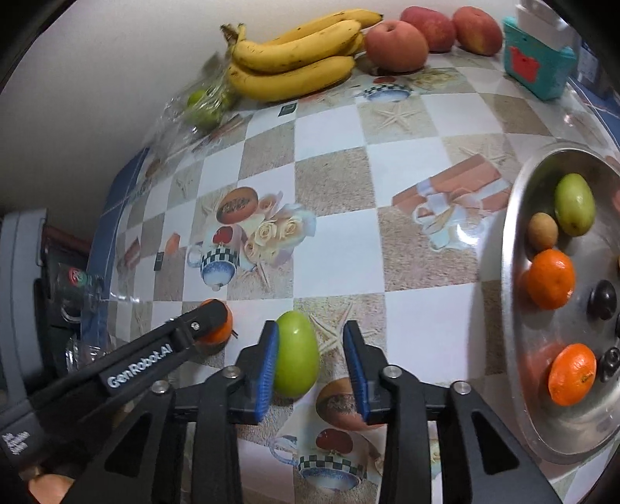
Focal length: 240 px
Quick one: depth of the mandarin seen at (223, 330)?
0.164 m.
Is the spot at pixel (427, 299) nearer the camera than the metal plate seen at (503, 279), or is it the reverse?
The metal plate seen at (503, 279).
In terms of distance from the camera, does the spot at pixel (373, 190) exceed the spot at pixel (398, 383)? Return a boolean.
True
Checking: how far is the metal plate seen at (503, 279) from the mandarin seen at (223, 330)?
0.183 m.
